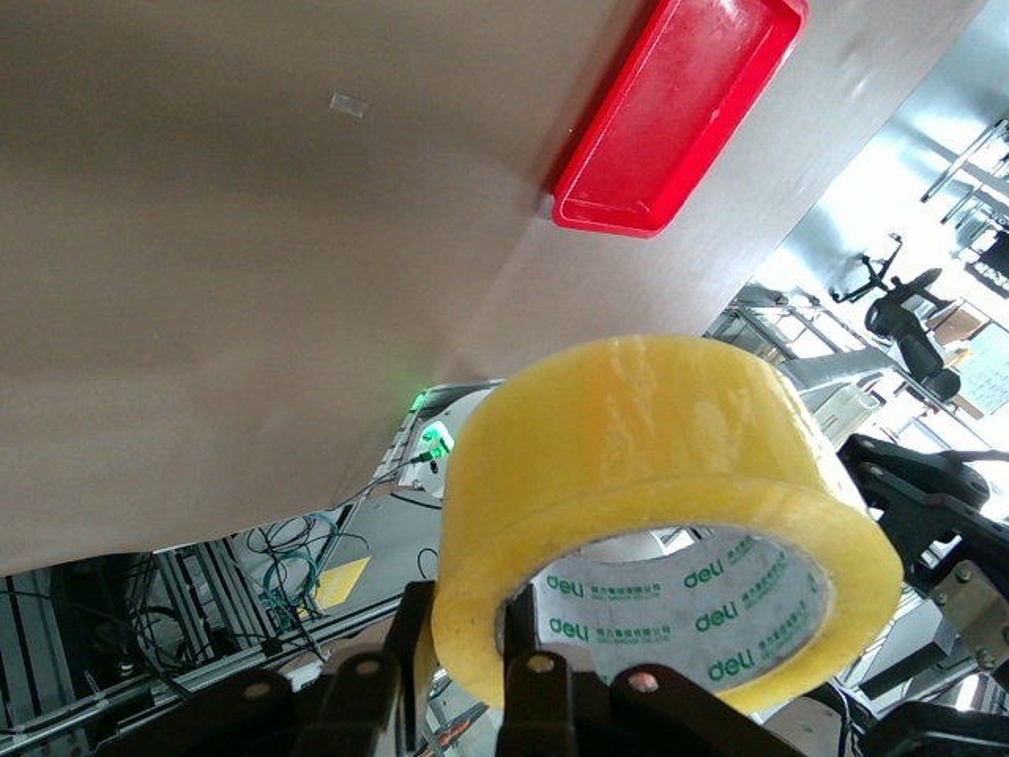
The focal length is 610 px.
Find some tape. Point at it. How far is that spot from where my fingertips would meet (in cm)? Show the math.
Where the fingertips would meet: at (471, 616), depth ≈ 16.4 cm
Tape: at (628, 434), depth ≈ 11.8 cm
Ahead = object depth - fingertip depth = 11.8 - 16.4 = -4.6 cm
Right of the fingertips ≈ 3.3 cm
Down from the fingertips ≈ -5.3 cm
Total distance = sqrt(ahead^2 + right^2 + down^2) = sqrt((-4.6)^2 + 3.3^2 + (-5.3)^2) = 7.8 cm
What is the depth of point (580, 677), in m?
0.120
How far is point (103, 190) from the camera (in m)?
0.445
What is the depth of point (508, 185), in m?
0.694
